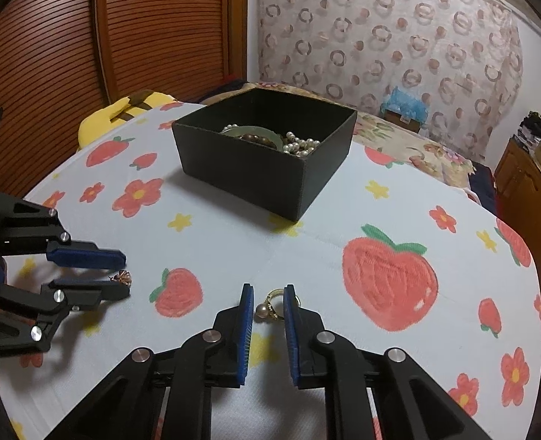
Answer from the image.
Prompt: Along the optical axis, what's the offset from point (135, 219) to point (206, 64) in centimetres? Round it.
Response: 81 cm.

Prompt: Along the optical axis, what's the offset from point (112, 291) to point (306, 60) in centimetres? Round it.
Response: 156 cm.

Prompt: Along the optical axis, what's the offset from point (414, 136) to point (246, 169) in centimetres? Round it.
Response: -83 cm.

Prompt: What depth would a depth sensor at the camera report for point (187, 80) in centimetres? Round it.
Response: 93 cm.

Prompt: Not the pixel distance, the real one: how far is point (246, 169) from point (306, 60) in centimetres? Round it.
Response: 207 cm.

